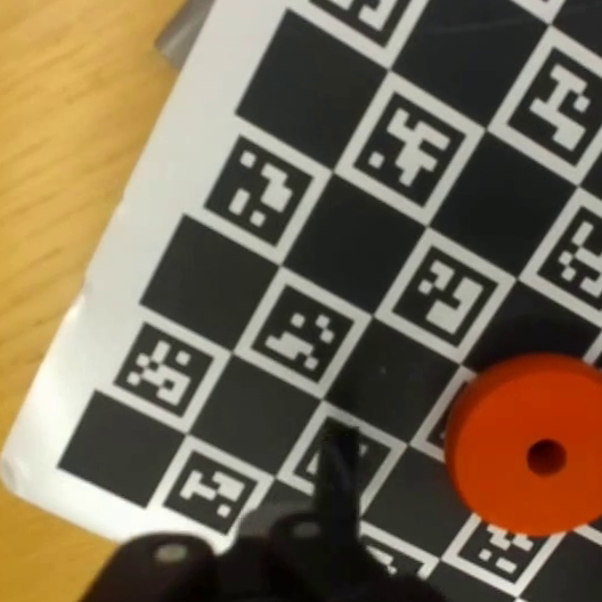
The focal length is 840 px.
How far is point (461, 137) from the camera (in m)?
0.15
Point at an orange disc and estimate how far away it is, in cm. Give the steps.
Position in the image: (543, 423)
Edge pixels: (542, 355), (542, 535)
Apparent size = 535 - 355 = 180 px
Physical size ≈ 3.6 cm
Distance = focal length * physical size / apparent size = 840 * 3.6 / 180 = 16.8 cm
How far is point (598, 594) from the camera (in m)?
0.18
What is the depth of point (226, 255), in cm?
15.7
